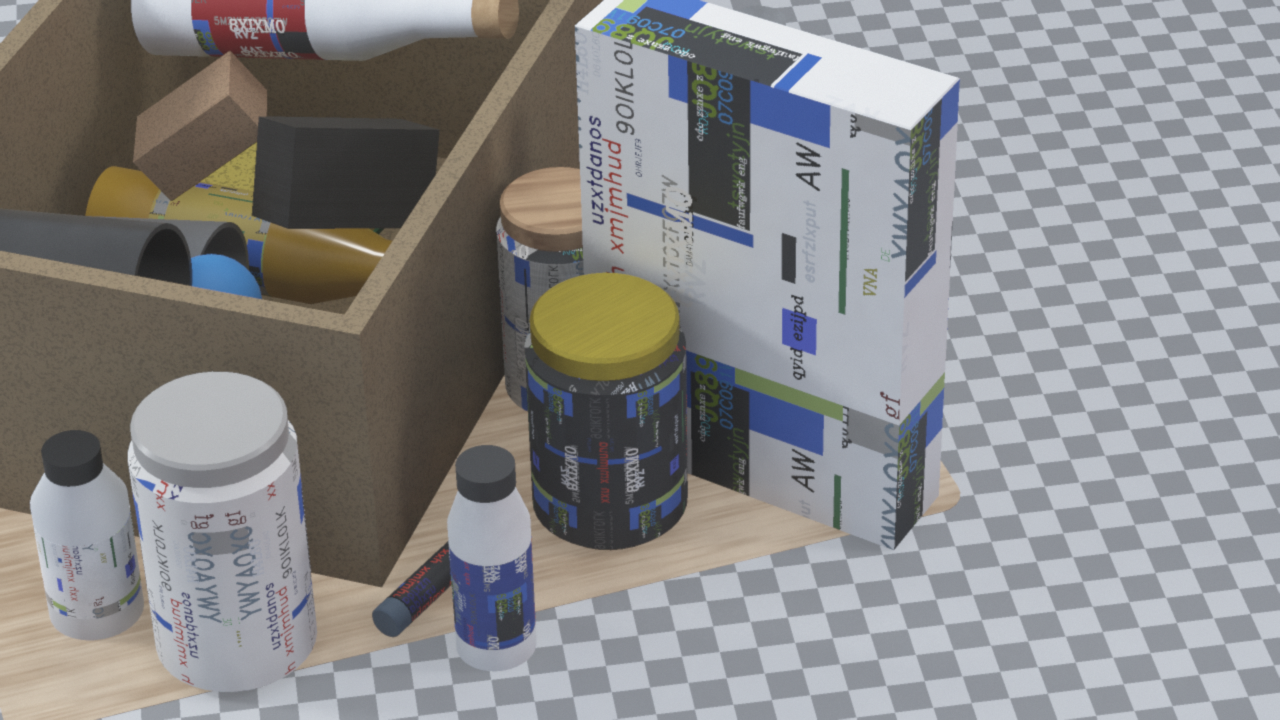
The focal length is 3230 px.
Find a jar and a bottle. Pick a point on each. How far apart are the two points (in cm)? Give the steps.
Jar: at (607, 411), depth ≈ 167.7 cm
Bottle: at (491, 562), depth ≈ 162.4 cm
Offset across the image ≈ 9.5 cm
Depth offset = 167.7 - 162.4 = 5.3 cm
Distance = √(offset across the image² + depth offset²) = √(9.5² + 5.3²) = 10.9 cm
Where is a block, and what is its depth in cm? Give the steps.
Pixel: (341, 171)
Edge pixels: (344, 228), (346, 118)
Apparent size = √((346 - 344)² + (228 - 118)²) = 110 px
True size ≈ 6.3 cm
Depth = focal length × true size / apparent size = 3230 × 6.3 / 110 = 185.0 cm
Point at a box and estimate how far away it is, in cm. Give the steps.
Pixel: (781, 246)
Edge pixels: (583, 264), (949, 282)
Apparent size = √((949 - 583)² + (282 - 264)²) = 366 px
True size ≈ 20.3 cm
Depth = focal length × true size / apparent size = 3230 × 20.3 / 366 = 179.2 cm
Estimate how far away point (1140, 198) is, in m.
1.996
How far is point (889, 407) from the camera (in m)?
1.681
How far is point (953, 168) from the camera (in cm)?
163.8
